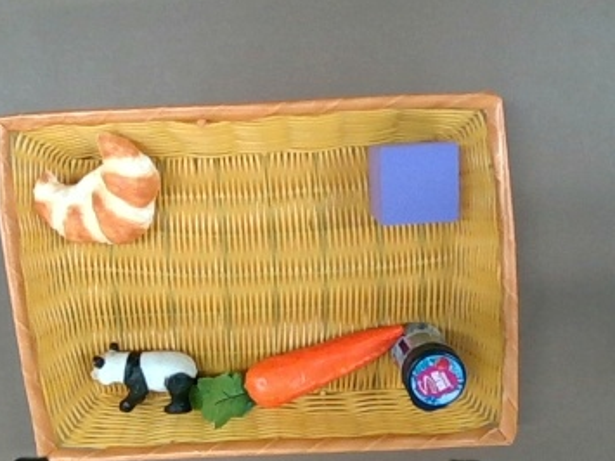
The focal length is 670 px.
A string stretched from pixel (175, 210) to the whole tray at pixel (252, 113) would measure 0.120 m.
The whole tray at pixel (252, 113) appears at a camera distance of 0.517 m.
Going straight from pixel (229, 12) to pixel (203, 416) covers 0.342 m.
